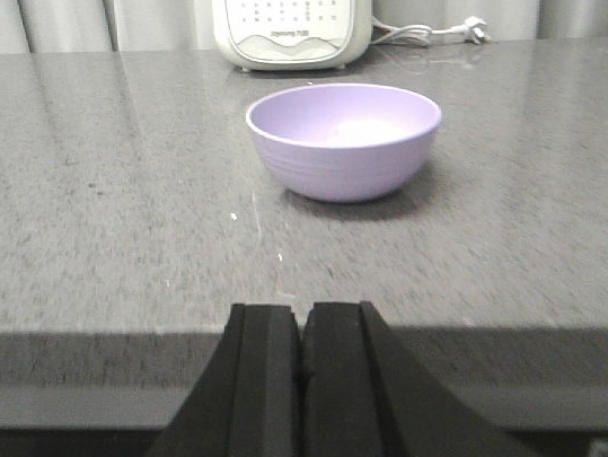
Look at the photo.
Out of point 337,14 and point 120,414, the one further from the camera is point 337,14.
The Euclidean distance from point 337,14 to point 297,282 measures 42.6 cm.
Measured in 3D, the distance from point 401,447 to point 549,198 is 35.5 cm.
